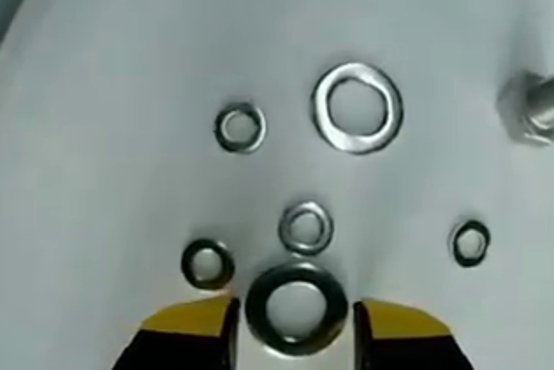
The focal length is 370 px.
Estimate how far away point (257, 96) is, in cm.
13.7
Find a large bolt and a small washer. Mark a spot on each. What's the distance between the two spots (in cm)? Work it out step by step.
Large bolt: pixel (537, 104), depth ~ 11.9 cm
Small washer: pixel (303, 210), depth ~ 12.9 cm
Gap across the image ~ 9.9 cm
Depth gap = 12.9 - 11.9 = 1.0 cm
Straight-line distance = sqrt(gap across the image**2 + depth gap**2) = sqrt(9.9**2 + 1.0**2) = 10.0 cm
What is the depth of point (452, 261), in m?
0.126
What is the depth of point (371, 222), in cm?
12.9
